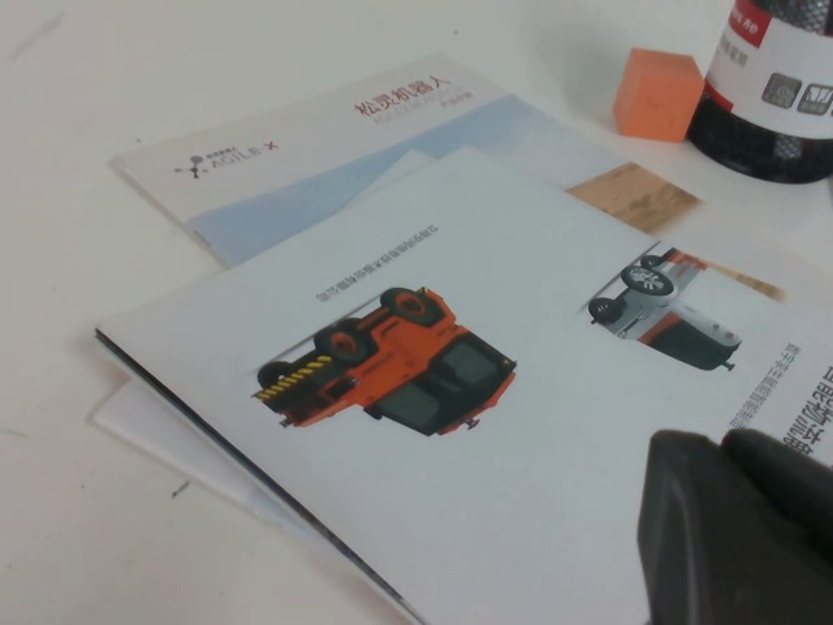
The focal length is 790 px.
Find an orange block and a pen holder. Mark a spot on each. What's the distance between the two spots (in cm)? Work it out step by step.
Orange block: pixel (657, 94), depth ≈ 42.8 cm
Pen holder: pixel (769, 91), depth ≈ 39.4 cm
Gap in the image plane ≈ 4.6 cm
Depth gap = 42.8 − 39.4 = 3.4 cm
Distance = √(gap in the image plane² + depth gap²) = √(4.6² + 3.4²) = 5.7 cm
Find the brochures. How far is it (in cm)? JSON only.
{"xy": [431, 431], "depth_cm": 27.3}
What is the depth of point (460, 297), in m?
0.33
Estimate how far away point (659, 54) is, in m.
0.44
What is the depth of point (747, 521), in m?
0.09
